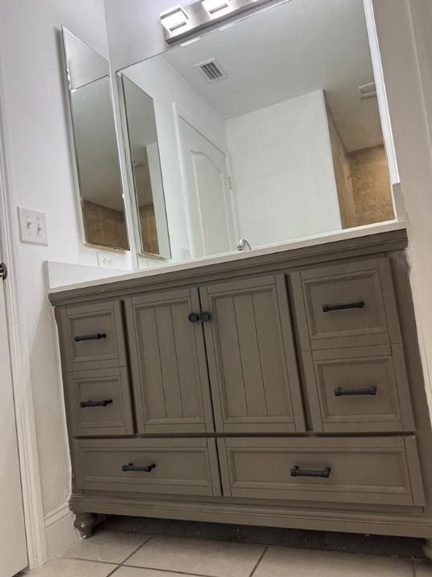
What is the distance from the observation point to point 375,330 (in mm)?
1095

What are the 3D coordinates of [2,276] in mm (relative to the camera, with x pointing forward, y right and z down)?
(1334, -643, -35)

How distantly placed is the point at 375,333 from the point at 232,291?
1.28 feet

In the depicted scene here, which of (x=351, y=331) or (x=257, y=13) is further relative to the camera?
(x=257, y=13)

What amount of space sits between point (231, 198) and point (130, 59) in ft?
2.97

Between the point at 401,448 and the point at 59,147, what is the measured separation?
156cm

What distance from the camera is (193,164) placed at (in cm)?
201

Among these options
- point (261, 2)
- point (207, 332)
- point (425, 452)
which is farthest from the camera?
point (261, 2)

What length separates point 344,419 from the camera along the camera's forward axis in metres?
1.12

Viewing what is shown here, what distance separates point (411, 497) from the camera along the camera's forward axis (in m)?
1.05

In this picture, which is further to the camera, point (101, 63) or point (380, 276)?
point (101, 63)

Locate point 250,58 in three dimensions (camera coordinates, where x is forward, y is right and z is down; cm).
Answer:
(193, 15, -99)

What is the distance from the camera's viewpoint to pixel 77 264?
5.50 feet

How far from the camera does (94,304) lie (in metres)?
1.44

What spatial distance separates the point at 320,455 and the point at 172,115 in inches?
63.3

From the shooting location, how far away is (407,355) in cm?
107

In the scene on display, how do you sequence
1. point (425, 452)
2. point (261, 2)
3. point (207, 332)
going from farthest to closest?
1. point (261, 2)
2. point (207, 332)
3. point (425, 452)

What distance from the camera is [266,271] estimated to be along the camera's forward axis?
1208 millimetres

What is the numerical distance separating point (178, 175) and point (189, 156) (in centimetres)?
10

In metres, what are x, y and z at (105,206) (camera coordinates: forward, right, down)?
(1.98, -0.49, -0.36)

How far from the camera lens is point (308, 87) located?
1831 millimetres

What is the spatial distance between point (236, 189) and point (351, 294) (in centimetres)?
94

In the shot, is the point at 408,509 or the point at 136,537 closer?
the point at 408,509
